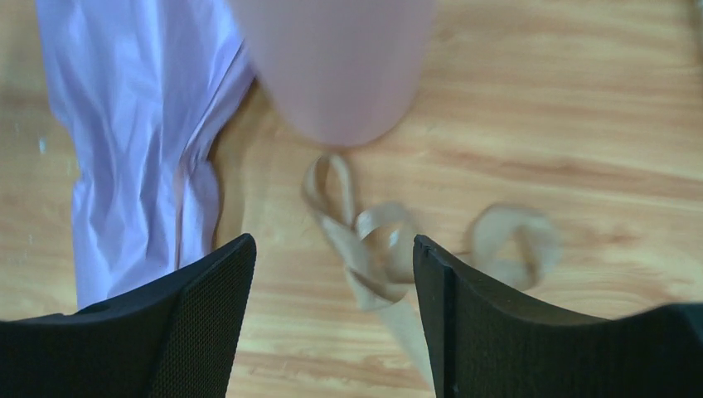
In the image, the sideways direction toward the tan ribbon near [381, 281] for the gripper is right.
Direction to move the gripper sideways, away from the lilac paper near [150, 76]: right.
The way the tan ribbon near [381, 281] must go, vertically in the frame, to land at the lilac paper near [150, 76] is up.
